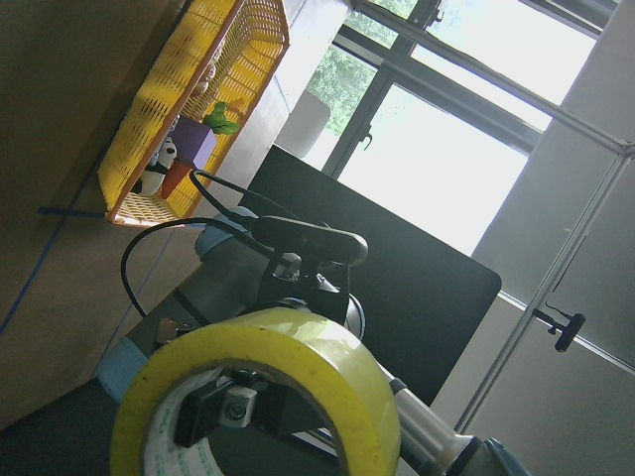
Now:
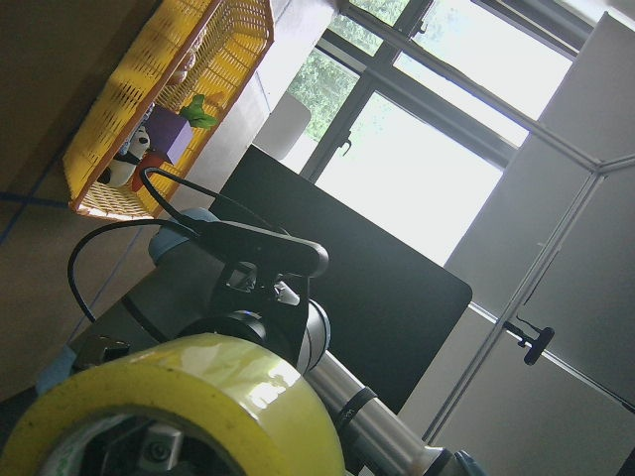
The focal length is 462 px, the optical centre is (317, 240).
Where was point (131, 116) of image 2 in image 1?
[159, 129]
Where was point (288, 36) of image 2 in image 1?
[303, 38]
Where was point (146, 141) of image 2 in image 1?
[173, 151]
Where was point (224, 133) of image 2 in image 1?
[246, 137]
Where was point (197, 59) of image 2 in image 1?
[218, 69]
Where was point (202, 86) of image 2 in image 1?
[223, 94]
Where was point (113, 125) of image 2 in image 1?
[142, 138]
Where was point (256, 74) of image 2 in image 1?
[274, 78]
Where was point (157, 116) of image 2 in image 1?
[182, 127]
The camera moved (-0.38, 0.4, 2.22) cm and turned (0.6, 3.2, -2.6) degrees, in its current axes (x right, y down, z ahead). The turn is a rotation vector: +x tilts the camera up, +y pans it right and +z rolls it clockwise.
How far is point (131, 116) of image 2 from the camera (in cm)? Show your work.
In image 1: (159, 129)
Lens distortion: small
With the camera's turn undone = (159, 129) rotated by (-0.6, -3.2, 2.6) degrees = (135, 124)
Parallax in y = 124 - 116 = 8 px, too small to triangulate
Depth by eye ≈ 53.3 cm
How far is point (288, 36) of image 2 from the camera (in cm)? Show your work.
In image 1: (303, 38)
Lens distortion: small
With the camera's turn undone = (303, 38) rotated by (-0.6, -3.2, 2.6) degrees = (286, 42)
Parallax in y = 42 - 36 = 6 px, too small to triangulate
Depth by eye ≈ 108.1 cm
